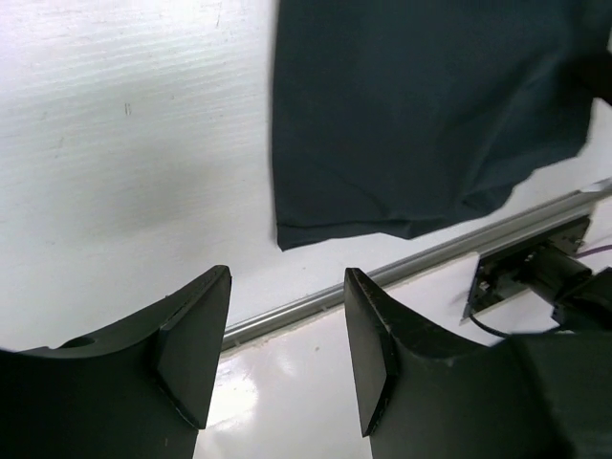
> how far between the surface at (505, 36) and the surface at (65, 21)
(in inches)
10.3 inches
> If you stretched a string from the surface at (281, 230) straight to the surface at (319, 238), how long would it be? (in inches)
1.4 inches
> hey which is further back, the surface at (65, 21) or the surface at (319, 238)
the surface at (319, 238)
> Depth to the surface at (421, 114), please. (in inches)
10.3 inches
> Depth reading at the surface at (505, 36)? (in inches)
9.8 inches
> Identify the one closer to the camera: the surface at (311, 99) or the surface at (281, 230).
the surface at (311, 99)
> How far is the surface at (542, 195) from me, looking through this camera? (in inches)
17.1 inches
